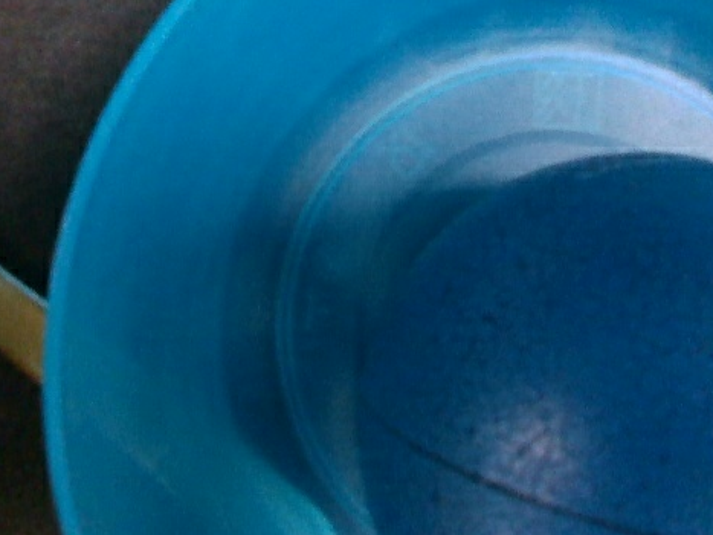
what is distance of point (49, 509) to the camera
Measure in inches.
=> Close to 5.6 inches.
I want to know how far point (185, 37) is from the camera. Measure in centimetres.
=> About 9.6 centimetres.
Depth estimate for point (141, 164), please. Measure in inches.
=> That's 4.0 inches.
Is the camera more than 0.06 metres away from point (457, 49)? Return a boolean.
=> true
